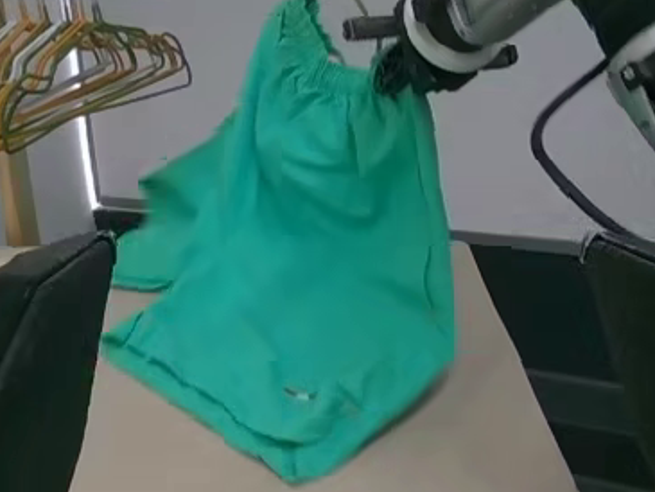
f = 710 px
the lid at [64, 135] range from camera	lid not visible
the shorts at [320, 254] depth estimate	0.572 m
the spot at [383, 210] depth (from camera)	0.546 m
